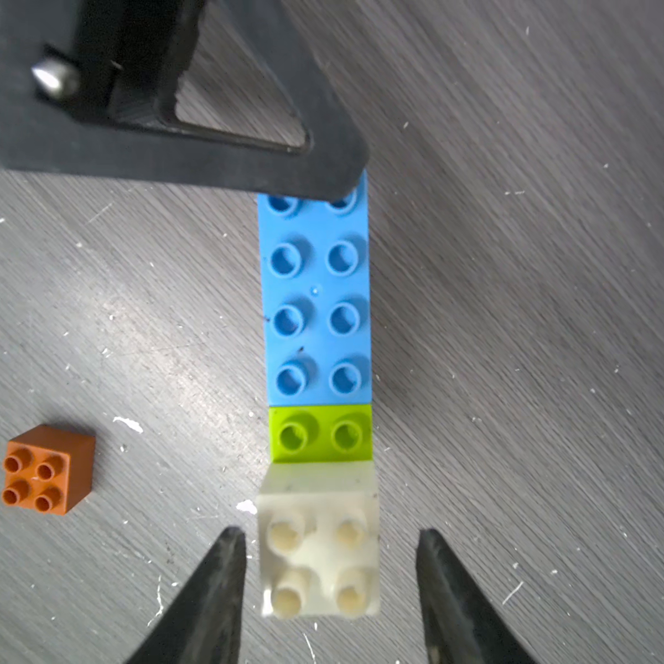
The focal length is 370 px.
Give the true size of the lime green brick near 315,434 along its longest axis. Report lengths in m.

0.029 meters.

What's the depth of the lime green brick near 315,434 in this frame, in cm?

10.6 centimeters or so.

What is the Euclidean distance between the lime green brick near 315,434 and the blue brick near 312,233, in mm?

Around 52 millimeters, point to point.

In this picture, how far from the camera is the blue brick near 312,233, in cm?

Maybe 10.0 centimeters.

